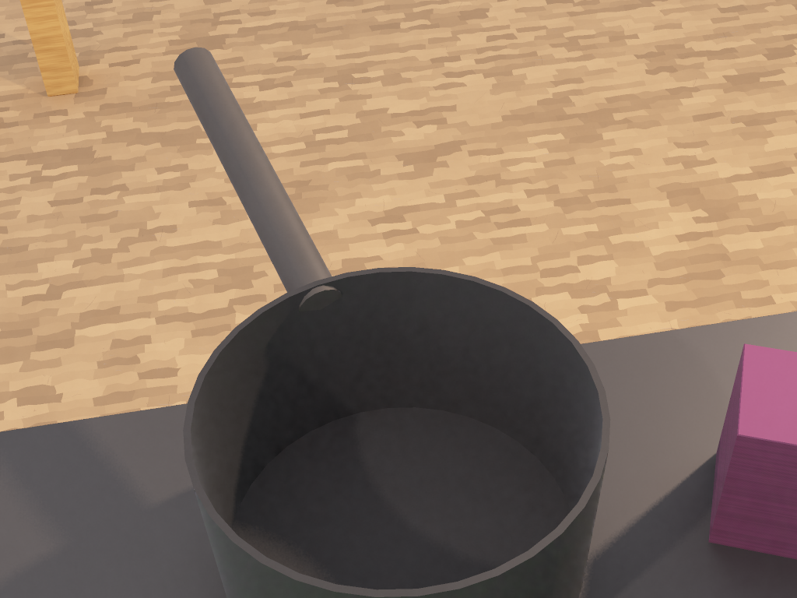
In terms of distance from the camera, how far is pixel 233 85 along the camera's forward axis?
225.9 cm

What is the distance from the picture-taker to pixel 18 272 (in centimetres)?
189.0

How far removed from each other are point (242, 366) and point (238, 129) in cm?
13.0

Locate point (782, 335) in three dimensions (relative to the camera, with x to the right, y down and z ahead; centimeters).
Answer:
(20.4, 1.9, 61.9)

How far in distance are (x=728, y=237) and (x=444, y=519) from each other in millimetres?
1466

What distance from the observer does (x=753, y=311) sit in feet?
5.817

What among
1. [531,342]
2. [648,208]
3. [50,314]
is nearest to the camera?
[531,342]

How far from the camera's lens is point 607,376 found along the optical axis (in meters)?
0.602

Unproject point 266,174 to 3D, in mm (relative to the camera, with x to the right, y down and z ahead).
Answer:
(-63, -60, 560)

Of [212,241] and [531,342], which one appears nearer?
[531,342]

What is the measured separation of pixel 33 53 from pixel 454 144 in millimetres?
911

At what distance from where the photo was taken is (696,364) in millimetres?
606

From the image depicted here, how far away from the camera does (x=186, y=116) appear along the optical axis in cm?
218.9

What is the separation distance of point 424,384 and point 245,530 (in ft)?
0.367

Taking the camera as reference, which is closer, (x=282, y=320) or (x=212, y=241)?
(x=282, y=320)

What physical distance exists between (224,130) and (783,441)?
29.9 cm

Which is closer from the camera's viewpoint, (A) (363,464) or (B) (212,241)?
(A) (363,464)

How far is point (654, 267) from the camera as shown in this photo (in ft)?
6.069

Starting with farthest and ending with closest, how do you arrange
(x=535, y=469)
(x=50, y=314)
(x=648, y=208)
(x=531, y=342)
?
(x=648, y=208)
(x=50, y=314)
(x=535, y=469)
(x=531, y=342)

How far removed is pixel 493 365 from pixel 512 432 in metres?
0.041

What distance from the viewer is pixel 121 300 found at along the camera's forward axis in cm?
183.4

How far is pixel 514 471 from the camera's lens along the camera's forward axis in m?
0.555

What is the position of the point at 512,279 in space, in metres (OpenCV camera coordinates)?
(0.180, -0.031, 1.841)
